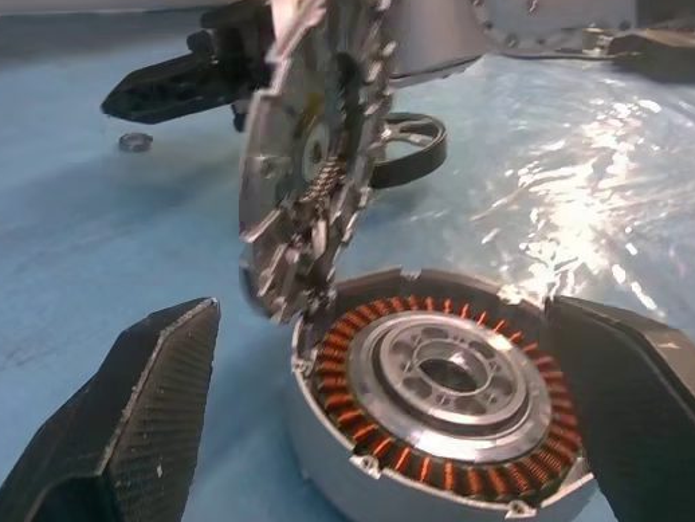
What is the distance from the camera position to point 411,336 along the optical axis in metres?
0.166

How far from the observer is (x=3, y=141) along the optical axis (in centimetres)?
30.8

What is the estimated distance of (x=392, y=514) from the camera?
4.90 inches

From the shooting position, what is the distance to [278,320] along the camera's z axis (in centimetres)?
13.9

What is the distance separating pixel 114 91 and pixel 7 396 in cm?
18.1

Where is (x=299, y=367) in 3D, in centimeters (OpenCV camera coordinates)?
(-1.3, 2.9, 14.6)

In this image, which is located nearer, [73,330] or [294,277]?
[294,277]

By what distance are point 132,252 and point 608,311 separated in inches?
7.85

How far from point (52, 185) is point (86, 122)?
0.093 metres

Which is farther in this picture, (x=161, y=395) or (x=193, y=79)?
(x=193, y=79)

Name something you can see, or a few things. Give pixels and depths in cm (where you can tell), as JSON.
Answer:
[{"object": "spoked rotor", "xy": [407, 154]}, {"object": "grey finned disc", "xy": [310, 180], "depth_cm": 15.0}]

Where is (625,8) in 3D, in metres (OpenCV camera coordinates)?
(0.115, -0.105, 0.224)

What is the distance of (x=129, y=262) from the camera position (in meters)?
0.226

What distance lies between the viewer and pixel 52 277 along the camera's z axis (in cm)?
21.1

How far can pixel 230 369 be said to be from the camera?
183mm

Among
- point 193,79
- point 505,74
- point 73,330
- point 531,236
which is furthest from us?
point 505,74

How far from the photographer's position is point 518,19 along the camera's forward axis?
0.785ft

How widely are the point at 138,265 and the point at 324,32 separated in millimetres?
147
